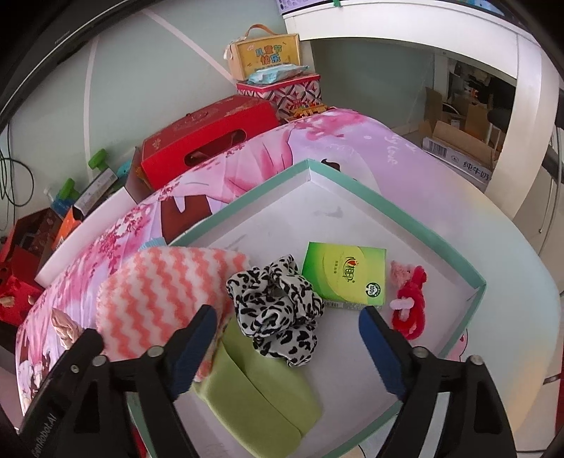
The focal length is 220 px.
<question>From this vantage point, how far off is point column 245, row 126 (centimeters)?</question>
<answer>44.0 cm</answer>
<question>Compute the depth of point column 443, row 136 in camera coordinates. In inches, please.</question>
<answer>17.0 in</answer>
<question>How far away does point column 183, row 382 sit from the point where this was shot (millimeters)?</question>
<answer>64 mm</answer>
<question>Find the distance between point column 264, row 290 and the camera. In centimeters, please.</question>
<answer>13.8 cm</answer>
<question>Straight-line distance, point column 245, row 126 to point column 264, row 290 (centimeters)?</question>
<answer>44.1 cm</answer>
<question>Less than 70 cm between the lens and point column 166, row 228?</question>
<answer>yes</answer>
